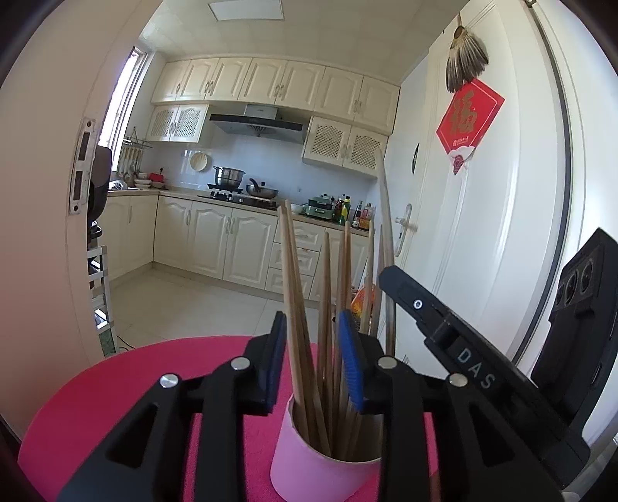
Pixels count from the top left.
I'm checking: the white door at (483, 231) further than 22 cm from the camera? yep
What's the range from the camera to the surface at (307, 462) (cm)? 9.8
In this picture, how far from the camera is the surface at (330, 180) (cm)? 230.5
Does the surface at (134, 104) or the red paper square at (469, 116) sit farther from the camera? surface at (134, 104)
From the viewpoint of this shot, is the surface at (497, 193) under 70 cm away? yep
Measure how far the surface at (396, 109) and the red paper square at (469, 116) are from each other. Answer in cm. 164.3
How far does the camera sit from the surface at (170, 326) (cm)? 133.0
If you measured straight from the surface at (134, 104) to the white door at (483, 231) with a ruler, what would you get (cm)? 289.5
